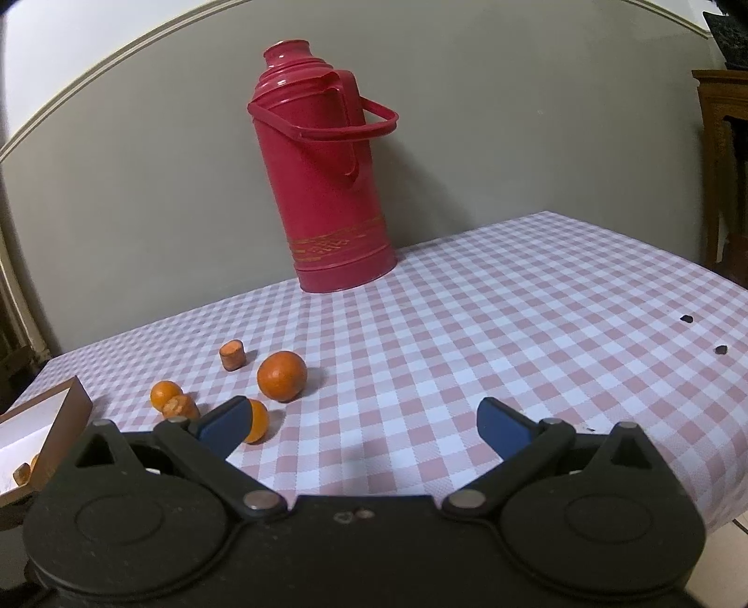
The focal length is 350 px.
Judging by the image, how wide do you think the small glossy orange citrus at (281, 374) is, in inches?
1.5
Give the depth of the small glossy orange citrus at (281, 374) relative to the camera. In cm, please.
25.9
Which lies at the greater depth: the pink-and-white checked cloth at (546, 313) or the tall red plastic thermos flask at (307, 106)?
tall red plastic thermos flask
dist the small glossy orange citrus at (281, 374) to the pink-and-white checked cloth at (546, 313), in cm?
23.6
